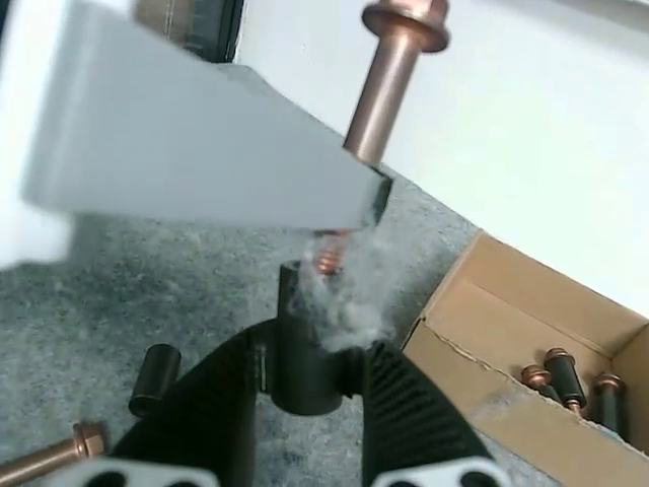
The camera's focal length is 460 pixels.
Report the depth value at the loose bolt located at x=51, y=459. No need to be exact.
Roughly 0.19 meters.
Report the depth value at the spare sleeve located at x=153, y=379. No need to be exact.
Roughly 0.22 meters.
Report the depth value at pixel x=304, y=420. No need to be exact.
Roughly 0.24 meters.
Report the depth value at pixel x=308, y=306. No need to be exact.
Roughly 0.11 meters.
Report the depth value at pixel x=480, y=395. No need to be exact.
Roughly 0.26 meters.
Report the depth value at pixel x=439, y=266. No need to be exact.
Roughly 0.42 meters.
